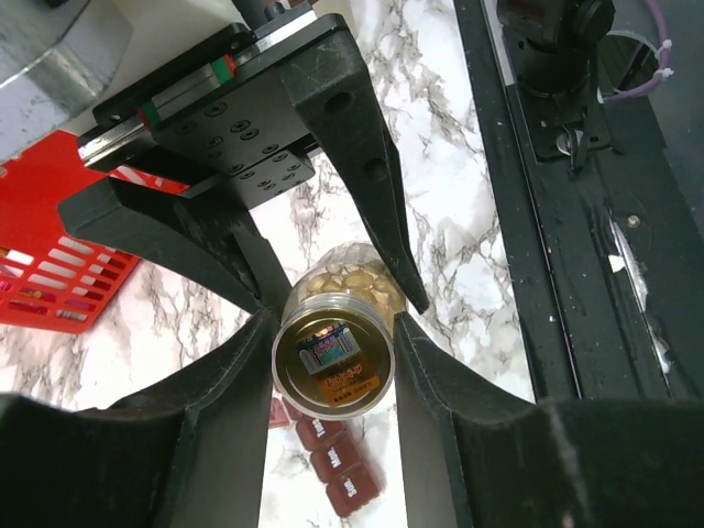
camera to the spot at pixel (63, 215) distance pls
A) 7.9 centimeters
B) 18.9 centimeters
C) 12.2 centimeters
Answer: C) 12.2 centimeters
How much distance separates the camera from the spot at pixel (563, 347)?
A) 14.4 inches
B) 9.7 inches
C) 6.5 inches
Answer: A) 14.4 inches
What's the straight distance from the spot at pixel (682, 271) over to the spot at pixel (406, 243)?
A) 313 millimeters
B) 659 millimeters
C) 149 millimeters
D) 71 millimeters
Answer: A) 313 millimeters
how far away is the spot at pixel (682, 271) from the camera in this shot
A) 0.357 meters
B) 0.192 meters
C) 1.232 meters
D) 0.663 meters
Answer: A) 0.357 meters
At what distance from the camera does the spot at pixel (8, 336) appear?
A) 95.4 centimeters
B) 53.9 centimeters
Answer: B) 53.9 centimeters
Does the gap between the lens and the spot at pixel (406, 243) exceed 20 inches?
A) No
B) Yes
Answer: A) No
